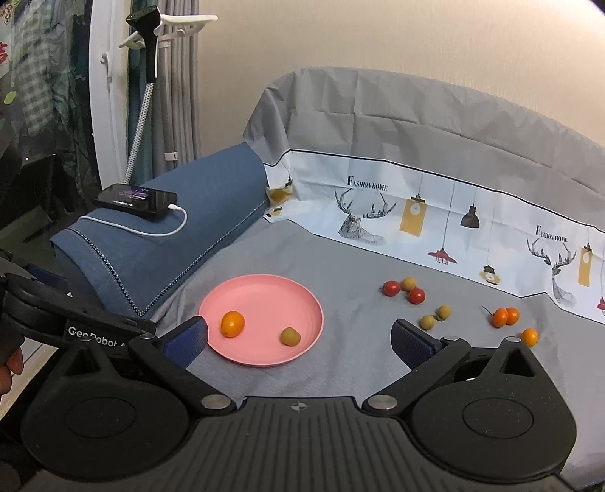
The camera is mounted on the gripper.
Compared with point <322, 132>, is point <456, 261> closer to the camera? Yes
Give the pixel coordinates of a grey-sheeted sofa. <340, 379>
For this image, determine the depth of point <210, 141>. 1122 millimeters
